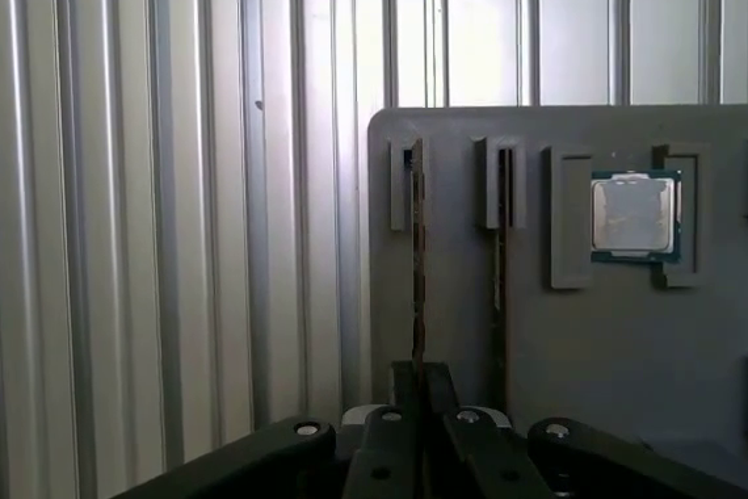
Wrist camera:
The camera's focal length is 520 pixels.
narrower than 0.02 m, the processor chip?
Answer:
no
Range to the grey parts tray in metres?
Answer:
0.22
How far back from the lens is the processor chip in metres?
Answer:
0.21
